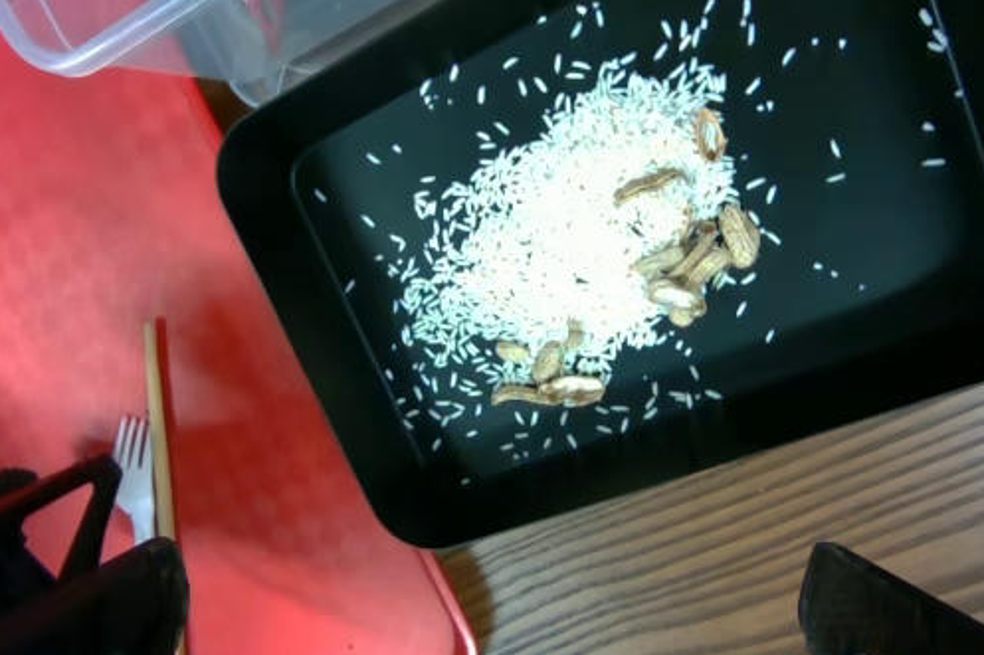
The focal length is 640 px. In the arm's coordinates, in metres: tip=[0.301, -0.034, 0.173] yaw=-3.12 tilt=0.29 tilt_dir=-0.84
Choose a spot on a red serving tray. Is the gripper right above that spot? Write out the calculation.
Red serving tray: at (48, 228)
Going straight down, the gripper lands at: (576, 332)
Error right in the picture ~ -0.261 m
Error up in the picture ~ 0.039 m
Picture right, in the arm's axes = (cos(yaw), sin(yaw)) = (cos(-3.12), sin(-3.12)) = (-1.000, -0.022)
Picture up, in the arm's axes = (-sin(yaw), cos(yaw)) = (0.022, -1.000)
Move = error right * picture right + error up * picture up = -0.261 * (-1.000, -0.022) + 0.039 * (0.022, -1.000) = (0.262, -0.033) m
New position = tip + move = (0.301, -0.034) + (0.262, -0.033) = (0.563, -0.067) m
Distance to move = sqrt(0.262**2 + (-0.033)**2) = 0.264 m
Lined up (within 0.02 m)? 0.264 >= 0.02, so no
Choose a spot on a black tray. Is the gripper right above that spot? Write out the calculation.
Black tray: at (971, 246)
Going straight down, the gripper lands at: (576, 332)
Error right in the picture ~ 0.142 m
Error up in the picture ~ 0.039 m
Picture right, in the arm's axes = (cos(yaw), sin(yaw)) = (cos(-3.12), sin(-3.12)) = (-1.000, -0.022)
Picture up, in the arm's axes = (-sin(yaw), cos(yaw)) = (0.022, -1.000)
Move = error right * picture right + error up * picture up = 0.142 * (-1.000, -0.022) + 0.039 * (0.022, -1.000) = (-0.141, -0.042) m
New position = tip + move = (0.301, -0.034) + (-0.141, -0.042) = (0.160, -0.076) m
Distance to move = sqrt((-0.141)**2 + (-0.042)**2) = 0.147 m
Lined up (within 0.02 m)? 0.147 >= 0.02, so no
